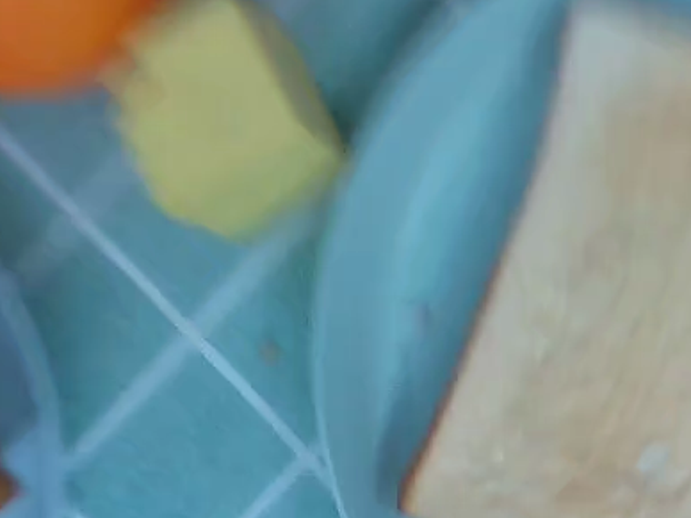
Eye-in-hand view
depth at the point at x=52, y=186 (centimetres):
43
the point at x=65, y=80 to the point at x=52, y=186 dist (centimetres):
5
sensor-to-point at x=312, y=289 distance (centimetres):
41
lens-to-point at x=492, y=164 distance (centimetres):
39
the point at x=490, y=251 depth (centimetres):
39
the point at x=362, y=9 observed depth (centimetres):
41
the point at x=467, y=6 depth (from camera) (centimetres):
39
